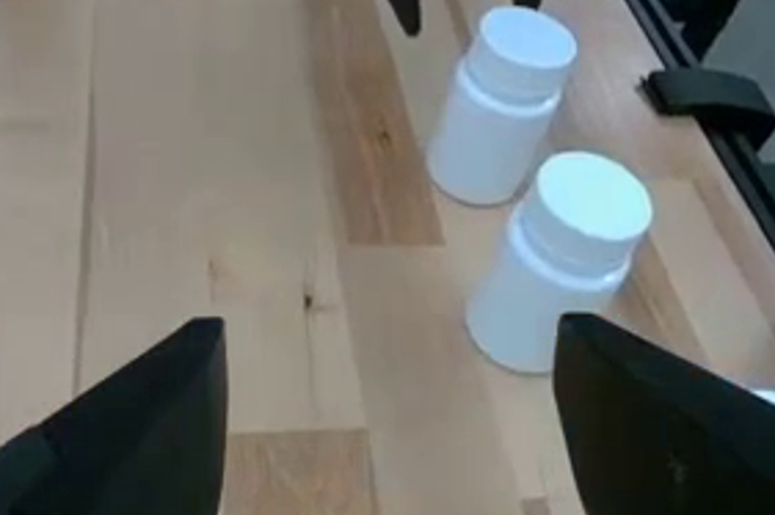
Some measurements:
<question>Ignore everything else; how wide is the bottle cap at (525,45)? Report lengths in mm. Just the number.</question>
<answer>34</answer>
